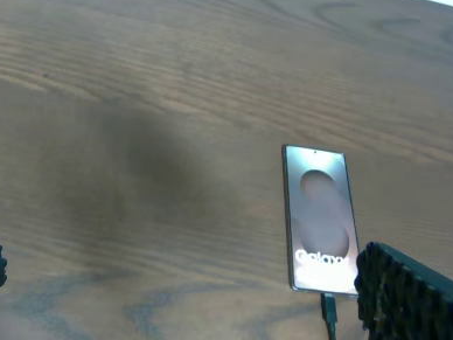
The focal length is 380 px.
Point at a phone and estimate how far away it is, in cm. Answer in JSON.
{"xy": [321, 229], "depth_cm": 40.3}
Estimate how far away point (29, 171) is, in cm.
37.6
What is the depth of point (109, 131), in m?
0.416
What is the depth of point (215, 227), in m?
0.387
